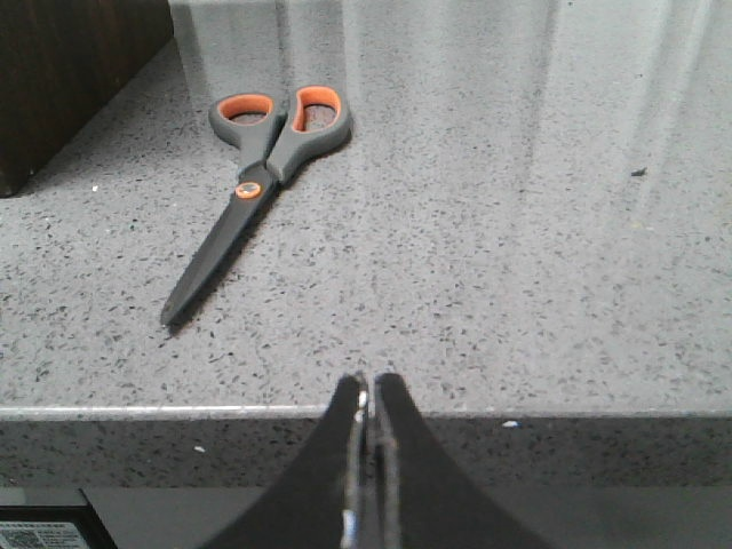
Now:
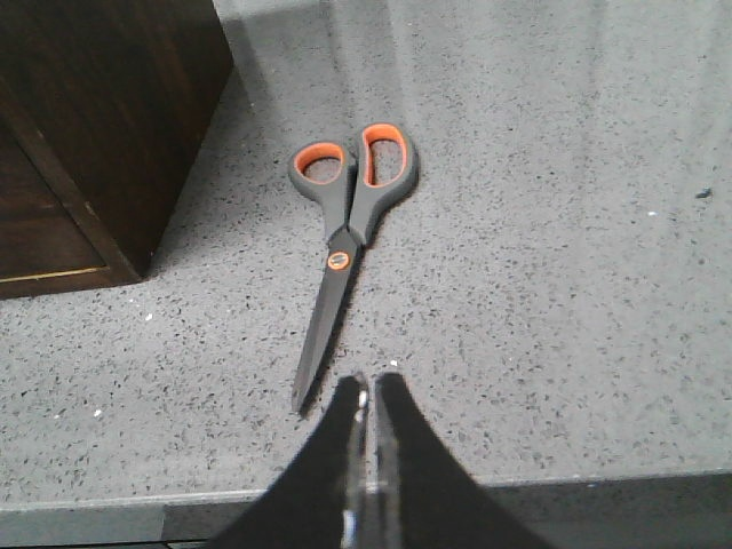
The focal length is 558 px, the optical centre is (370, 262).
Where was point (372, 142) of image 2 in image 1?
[306, 105]
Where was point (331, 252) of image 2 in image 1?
[241, 182]
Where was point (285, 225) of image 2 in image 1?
[195, 163]
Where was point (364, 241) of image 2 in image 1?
[281, 178]
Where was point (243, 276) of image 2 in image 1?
[134, 201]
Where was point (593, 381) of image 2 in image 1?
[516, 319]
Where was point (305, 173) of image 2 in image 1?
[228, 119]
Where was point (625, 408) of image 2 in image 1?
[550, 346]
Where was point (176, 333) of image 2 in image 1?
[38, 246]
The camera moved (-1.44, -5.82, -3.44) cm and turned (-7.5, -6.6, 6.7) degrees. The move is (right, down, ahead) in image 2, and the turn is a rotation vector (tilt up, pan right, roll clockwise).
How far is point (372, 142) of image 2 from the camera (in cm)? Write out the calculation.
Match in image 1: (306, 105)
Lens distortion: small
With the camera's turn undone = (306, 105) rotated by (7.5, 6.6, -6.7) degrees = (346, 30)
Parallax in y = 30 - 142 = -112 px
Pixels from centre = 30 - 262 = -232 px
Depth = (focal length × move down - pixels from centre × move ahead) / parallax = (558 × (-5.82) - (-232) × (-3.44)) / (-112) = (-3247.56 - 798.08) / (-112) = -4045.64 / (-112) = 36.1 cm
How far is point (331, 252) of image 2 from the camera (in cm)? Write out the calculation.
Match in image 1: (241, 182)
Lens distortion: small
With the camera's turn undone = (241, 182) rotated by (7.5, 6.6, -6.7) degrees = (292, 120)
Parallax in y = 120 - 252 = -132 px
Pixels from centre = 120 - 262 = -142 px
Depth = (focal length × move down - pixels from centre × move ahead) / parallax = (558 × (-5.82) - (-142) × (-3.44)) / (-132) = (-3247.56 - 488.48) / (-132) = -3736.04 / (-132) = 28.3 cm
